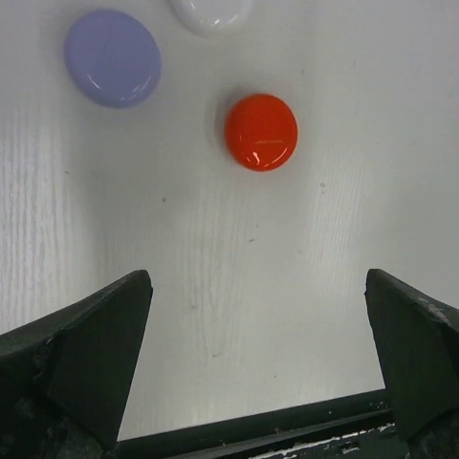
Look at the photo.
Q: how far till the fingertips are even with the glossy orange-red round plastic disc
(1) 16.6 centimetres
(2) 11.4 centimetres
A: (2)
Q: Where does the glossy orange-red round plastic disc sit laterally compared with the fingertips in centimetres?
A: 0.3 centimetres to the right.
